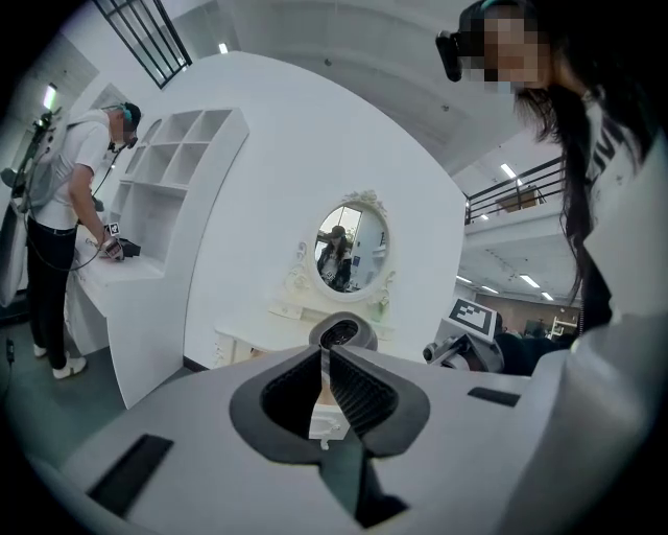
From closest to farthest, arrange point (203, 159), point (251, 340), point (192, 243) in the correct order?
point (251, 340) < point (203, 159) < point (192, 243)

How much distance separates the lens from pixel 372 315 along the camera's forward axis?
0.888m

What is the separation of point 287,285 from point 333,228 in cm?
43.4

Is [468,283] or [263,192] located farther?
[468,283]

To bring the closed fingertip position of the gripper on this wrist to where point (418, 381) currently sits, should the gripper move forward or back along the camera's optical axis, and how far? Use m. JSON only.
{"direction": "back", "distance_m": 0.056}

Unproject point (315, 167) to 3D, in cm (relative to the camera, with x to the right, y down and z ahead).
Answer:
(-10.4, -63.7, 91.4)

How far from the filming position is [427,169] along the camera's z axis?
101.7 centimetres

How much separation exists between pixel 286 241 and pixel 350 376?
0.896 m

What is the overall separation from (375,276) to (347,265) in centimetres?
19.2

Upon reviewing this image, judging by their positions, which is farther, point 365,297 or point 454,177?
point 454,177

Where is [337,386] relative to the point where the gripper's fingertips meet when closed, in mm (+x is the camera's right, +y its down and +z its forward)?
(-4, 24, -22)

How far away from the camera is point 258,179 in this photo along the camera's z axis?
0.902 metres

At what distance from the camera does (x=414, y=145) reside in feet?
3.299

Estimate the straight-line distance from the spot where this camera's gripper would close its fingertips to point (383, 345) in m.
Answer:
0.817

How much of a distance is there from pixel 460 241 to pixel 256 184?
158.4 cm

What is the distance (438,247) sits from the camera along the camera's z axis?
1.021 m

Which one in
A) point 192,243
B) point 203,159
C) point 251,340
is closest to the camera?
point 251,340

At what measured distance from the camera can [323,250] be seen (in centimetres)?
92.4

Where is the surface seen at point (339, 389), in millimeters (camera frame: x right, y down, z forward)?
(5, 78, 85)

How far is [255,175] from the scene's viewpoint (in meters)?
0.901

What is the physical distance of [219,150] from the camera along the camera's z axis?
724 millimetres

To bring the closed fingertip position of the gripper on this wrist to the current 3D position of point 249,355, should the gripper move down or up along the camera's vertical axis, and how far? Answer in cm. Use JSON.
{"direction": "down", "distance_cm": 26.5}

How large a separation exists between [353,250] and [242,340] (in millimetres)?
743

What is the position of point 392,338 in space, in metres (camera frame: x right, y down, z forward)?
(0.358, 0.418, 0.845)

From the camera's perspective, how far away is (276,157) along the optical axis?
2.975ft

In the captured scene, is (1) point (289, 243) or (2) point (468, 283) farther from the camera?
(2) point (468, 283)

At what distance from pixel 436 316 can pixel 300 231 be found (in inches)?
44.66
